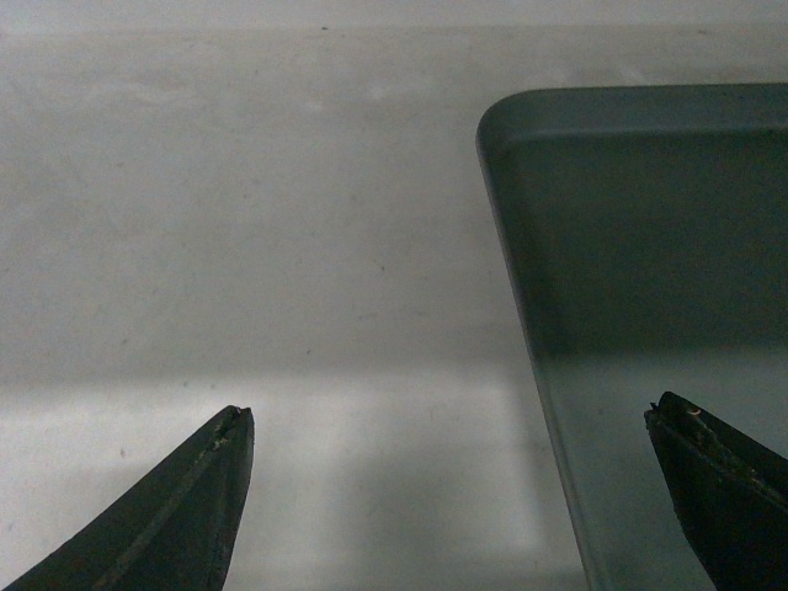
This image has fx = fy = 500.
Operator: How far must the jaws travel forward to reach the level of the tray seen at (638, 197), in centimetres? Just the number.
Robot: 10.5
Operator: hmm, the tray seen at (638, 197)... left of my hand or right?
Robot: right
